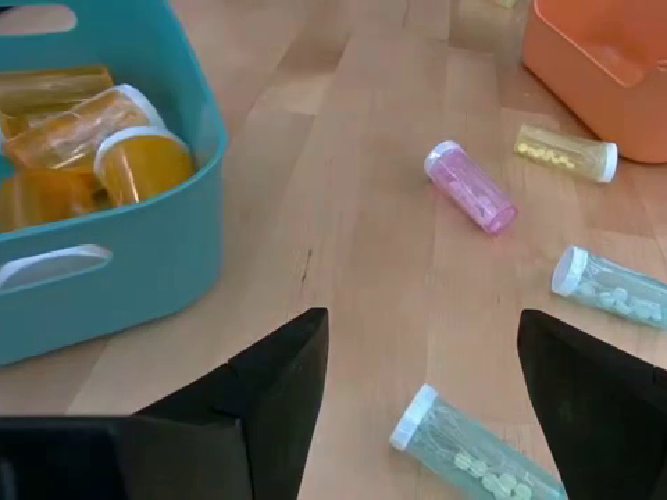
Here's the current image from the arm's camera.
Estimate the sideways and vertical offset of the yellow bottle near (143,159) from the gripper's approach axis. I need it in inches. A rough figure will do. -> left: 5; up: 1
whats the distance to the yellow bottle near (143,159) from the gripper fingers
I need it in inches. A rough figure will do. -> 7
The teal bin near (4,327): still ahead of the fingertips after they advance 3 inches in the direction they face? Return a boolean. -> False
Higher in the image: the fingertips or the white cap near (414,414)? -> The fingertips
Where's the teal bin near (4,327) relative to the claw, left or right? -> left
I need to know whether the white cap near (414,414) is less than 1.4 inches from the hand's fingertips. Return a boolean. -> False
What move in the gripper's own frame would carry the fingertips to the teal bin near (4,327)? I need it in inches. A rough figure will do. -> left: 6; down: 1; forward: 2
